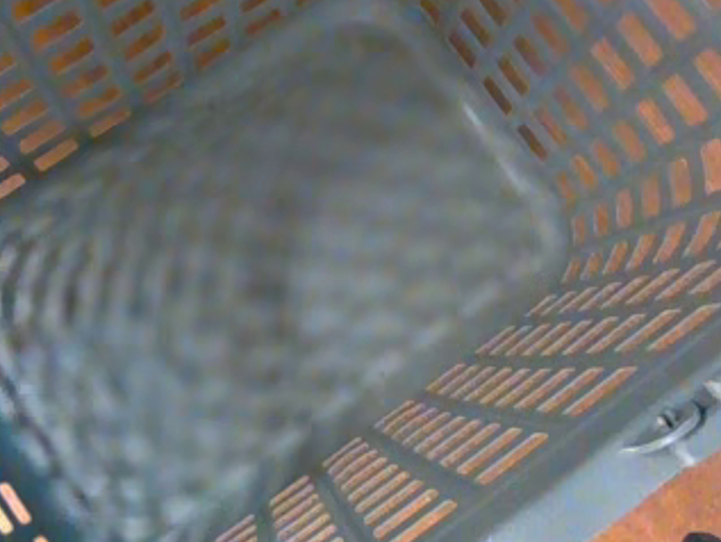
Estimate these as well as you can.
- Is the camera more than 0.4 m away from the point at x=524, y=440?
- No.
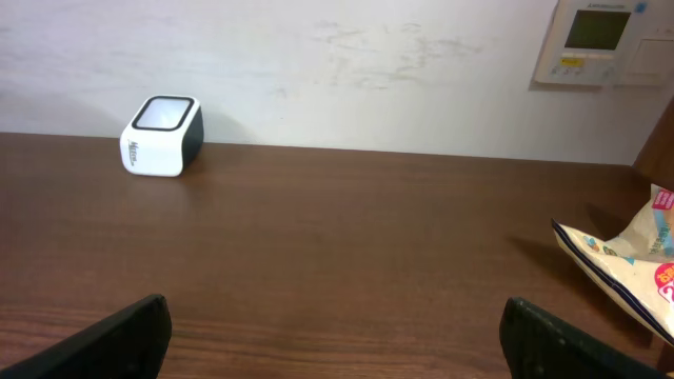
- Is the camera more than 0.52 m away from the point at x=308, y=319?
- No.
